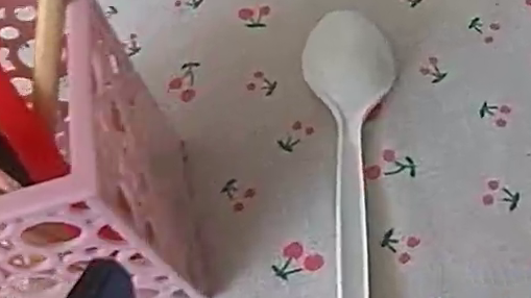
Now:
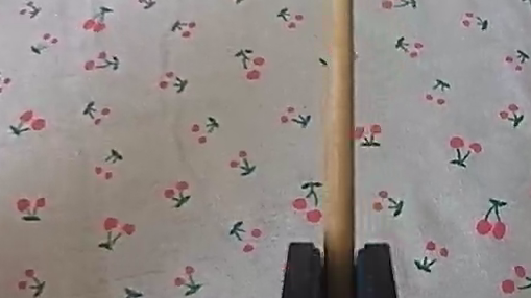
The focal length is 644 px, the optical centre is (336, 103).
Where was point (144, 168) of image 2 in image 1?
out of view
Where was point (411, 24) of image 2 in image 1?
out of view
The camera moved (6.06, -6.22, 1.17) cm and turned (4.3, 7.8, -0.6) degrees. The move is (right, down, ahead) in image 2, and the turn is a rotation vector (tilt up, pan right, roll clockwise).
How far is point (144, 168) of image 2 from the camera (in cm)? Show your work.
Match in image 1: out of view, so can't triangulate
Depth ≈ 26.5 cm
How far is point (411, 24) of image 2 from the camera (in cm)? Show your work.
Match in image 1: out of view, so can't triangulate
Depth ≈ 31.3 cm
